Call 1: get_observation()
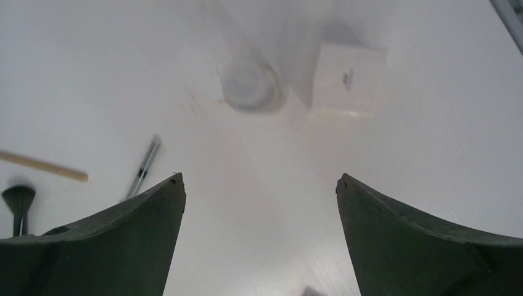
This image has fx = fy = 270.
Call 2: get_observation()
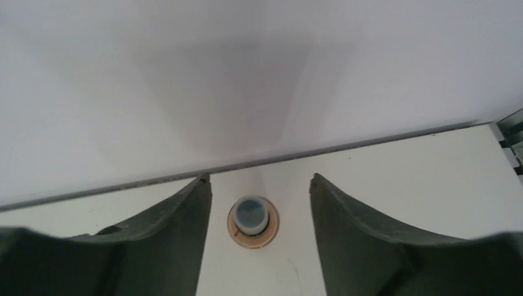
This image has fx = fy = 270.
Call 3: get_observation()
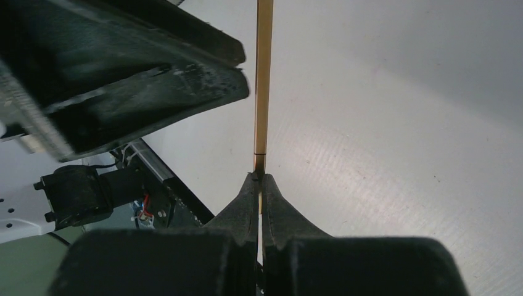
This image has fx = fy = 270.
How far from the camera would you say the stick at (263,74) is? 118 millimetres.
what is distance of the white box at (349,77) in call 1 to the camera 218 millimetres.
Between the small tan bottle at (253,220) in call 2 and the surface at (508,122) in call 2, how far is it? 304 millimetres.
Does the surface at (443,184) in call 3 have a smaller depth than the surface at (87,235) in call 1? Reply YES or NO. NO.
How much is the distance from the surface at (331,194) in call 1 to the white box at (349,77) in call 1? 123 millimetres.
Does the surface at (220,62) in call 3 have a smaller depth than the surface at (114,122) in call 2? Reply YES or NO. YES.
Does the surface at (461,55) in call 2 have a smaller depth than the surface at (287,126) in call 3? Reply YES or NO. YES.
